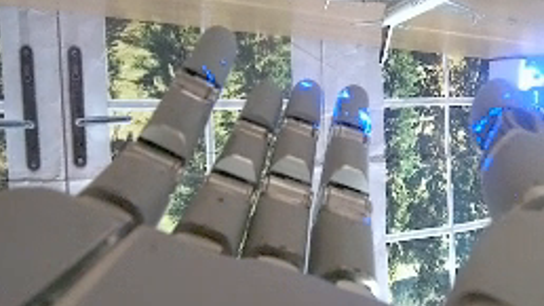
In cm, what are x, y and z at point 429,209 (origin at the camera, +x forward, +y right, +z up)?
(73.4, 25.7, -8.5)

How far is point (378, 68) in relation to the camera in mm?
694

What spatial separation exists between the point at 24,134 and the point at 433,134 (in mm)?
552

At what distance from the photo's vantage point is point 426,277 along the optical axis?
2.416 ft

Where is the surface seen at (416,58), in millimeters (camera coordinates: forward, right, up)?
(717, 230, 139)

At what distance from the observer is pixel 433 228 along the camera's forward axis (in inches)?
29.05

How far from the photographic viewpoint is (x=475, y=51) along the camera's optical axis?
68.4 cm

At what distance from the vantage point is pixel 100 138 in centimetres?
57.9

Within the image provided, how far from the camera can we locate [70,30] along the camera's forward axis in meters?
0.563

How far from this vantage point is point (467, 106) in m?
0.756

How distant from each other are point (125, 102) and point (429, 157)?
17.71 inches

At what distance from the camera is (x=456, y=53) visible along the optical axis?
0.723m

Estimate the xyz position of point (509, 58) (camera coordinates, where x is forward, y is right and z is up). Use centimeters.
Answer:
(73.1, 39.5, 14.6)

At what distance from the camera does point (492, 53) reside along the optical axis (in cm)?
69.4
